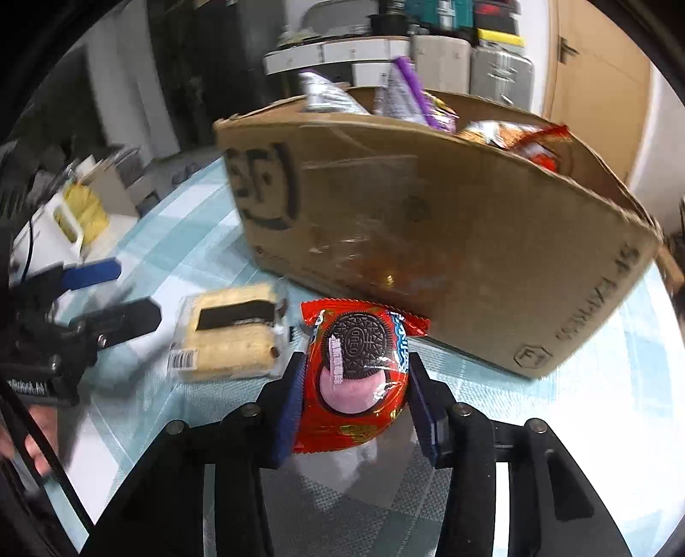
Does the red chip bag @ (358, 354) measure less than 3 inches from side to side? Yes or no? yes
Of the cardboard box @ (517, 260) and the red chip bag @ (358, 354), which has the smaller depth? cardboard box
